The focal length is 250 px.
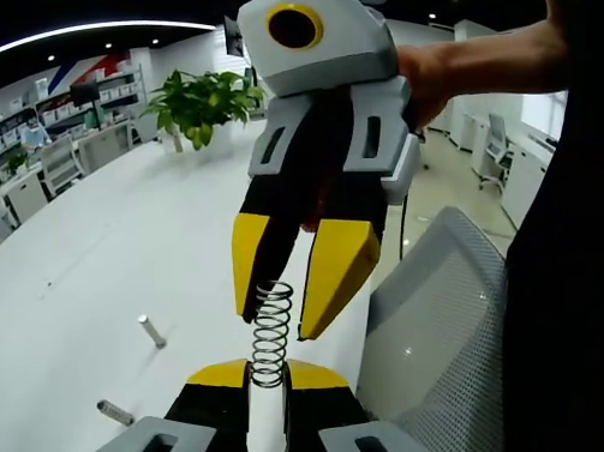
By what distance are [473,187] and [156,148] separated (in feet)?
10.610

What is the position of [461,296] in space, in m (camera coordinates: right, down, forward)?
(0.161, 0.066, 0.209)

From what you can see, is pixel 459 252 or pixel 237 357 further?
pixel 237 357

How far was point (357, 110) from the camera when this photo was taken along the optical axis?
0.116 meters

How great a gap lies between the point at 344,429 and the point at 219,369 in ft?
0.179

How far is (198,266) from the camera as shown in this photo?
0.384m

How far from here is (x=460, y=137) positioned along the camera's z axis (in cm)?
373.9

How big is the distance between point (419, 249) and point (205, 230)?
14.84 inches

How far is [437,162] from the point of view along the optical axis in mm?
3207

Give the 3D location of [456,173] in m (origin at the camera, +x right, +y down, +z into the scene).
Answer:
(2.106, -0.739, 2.928)

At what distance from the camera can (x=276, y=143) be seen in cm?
13.2

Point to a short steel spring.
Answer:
(271, 324)

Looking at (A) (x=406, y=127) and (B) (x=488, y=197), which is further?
(B) (x=488, y=197)

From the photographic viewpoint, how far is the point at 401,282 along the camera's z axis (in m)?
0.301

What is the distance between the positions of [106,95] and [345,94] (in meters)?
6.605

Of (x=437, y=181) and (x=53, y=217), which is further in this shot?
(x=437, y=181)

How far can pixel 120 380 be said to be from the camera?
0.207m

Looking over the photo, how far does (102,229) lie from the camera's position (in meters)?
0.481
